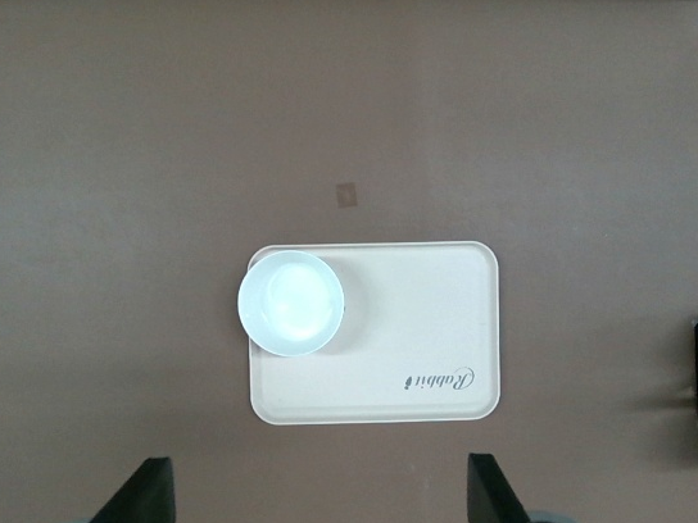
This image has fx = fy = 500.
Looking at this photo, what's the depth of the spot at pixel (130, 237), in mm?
Approximately 614 millimeters

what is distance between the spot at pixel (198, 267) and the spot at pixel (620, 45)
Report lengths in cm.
Approximately 59.1 centimeters

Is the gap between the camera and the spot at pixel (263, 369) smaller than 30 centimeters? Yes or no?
No

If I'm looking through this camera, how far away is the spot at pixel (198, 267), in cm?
Approximately 61.3 centimeters

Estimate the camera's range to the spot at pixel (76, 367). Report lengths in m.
Approximately 0.610 meters

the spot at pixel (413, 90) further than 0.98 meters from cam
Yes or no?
No

